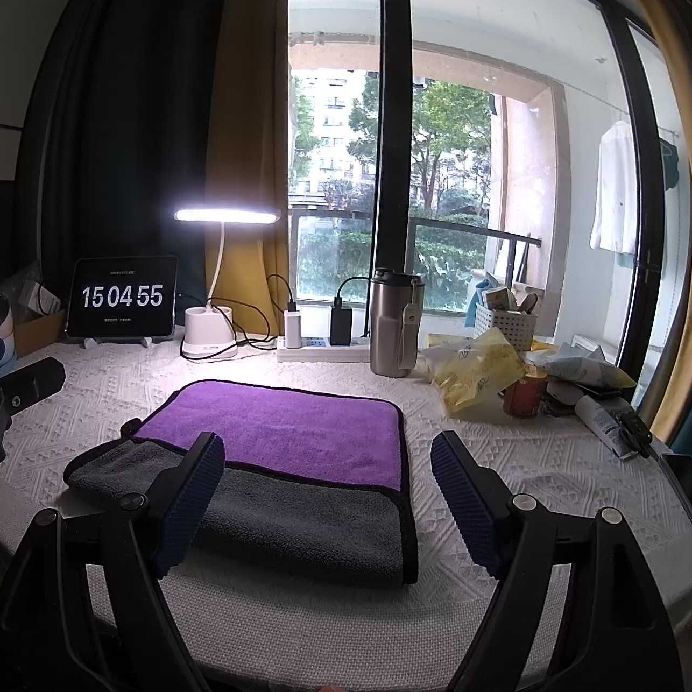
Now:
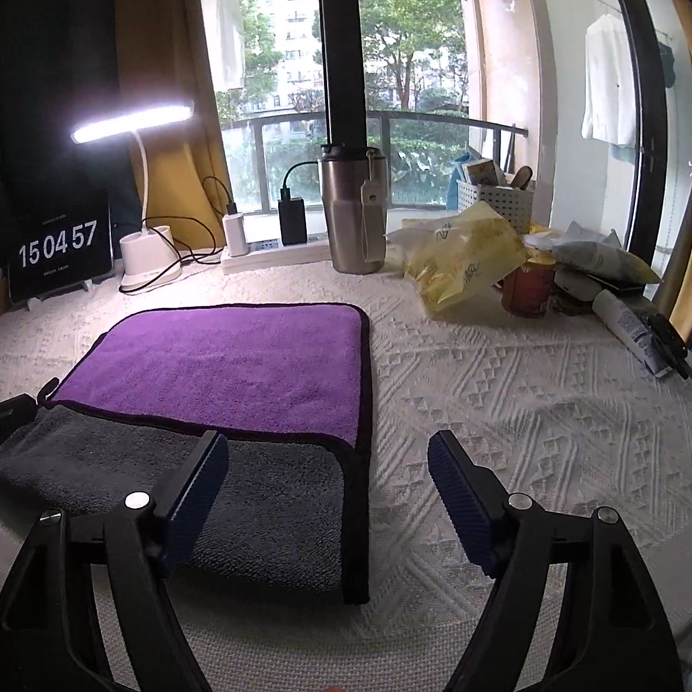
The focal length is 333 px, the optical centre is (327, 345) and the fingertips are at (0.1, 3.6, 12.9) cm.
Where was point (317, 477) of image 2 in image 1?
[378, 510]
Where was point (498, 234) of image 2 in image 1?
[505, 356]
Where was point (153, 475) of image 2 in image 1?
[252, 504]
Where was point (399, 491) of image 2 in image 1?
[429, 524]
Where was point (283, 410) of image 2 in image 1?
[347, 471]
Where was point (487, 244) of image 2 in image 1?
[496, 363]
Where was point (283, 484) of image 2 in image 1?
[355, 514]
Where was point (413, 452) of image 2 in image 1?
[438, 502]
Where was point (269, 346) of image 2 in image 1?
[329, 426]
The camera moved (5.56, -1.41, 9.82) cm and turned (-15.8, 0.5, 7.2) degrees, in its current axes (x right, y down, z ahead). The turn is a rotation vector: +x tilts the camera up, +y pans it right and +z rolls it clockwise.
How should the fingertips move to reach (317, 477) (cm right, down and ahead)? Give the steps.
Match in image 1: (378, 510)
Lens distortion: too large to triangulate
Depth by eye: about 16.7 cm
Right of the camera: about -0.5 cm
Down from the camera: about 7.0 cm
Offset = (right, down, depth) - fingertips = (-0.5, 7.0, 16.7) - (0.1, 3.6, 12.9) = (-0.6, 3.4, 3.8) cm
If I closed now, would that point be between the fingertips? no
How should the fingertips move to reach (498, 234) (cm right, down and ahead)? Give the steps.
Match in image 1: (505, 356)
Lens distortion: too large to triangulate
Depth by eye: about 26.1 cm
Right of the camera: about 15.5 cm
Down from the camera: about -10.0 cm
Offset = (right, down, depth) - fingertips = (15.5, -10.0, 26.1) - (0.1, 3.6, 12.9) = (15.4, -13.6, 13.2) cm
If I closed now, would that point be between the fingertips? no
